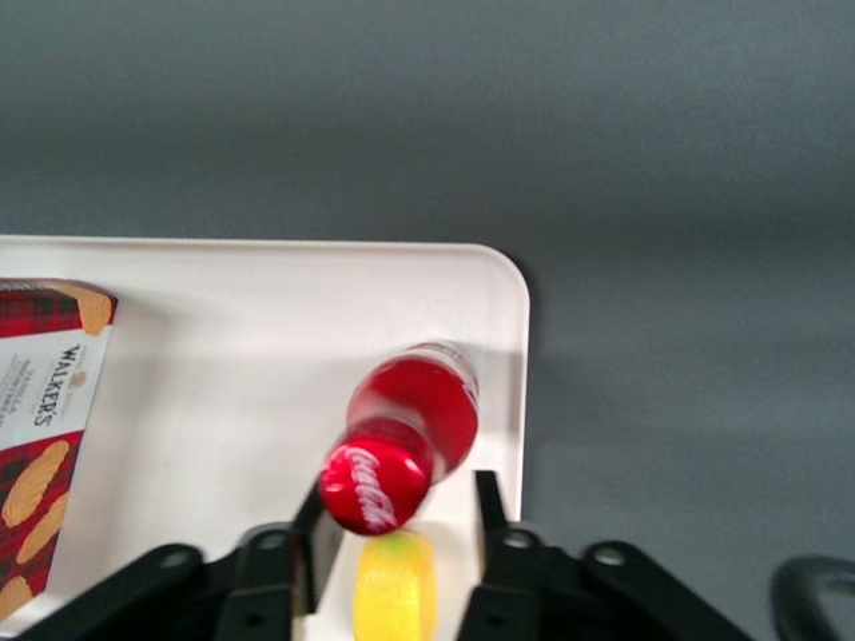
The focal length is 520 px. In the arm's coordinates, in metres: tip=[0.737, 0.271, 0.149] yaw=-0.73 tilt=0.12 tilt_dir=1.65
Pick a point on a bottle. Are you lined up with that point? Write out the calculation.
Bottle: pixel (410, 423)
Where the gripper would land: (401, 498)
Offset right in the image ~ 0.004 m
Offset up in the image ~ 0.024 m
Image right, in the arm's axes = (cos(yaw), sin(yaw)) = (cos(-0.73), sin(-0.73)) = (0.745, -0.667)
Image up, in the arm's axes = (-sin(yaw), cos(yaw)) = (0.667, 0.745)
Move = offset right * image right + offset up * image up = 0.004 * (0.745, -0.667) + 0.024 * (0.667, 0.745) = (0.019, 0.015) m
New position = tip + move = (0.737, 0.271) + (0.019, 0.015) = (0.756, 0.286) m
Length of the move = sqrt(0.019**2 + 0.015**2) = 0.024 m
Lined up (within 0.02 m)? 0.024 >= 0.02, so no
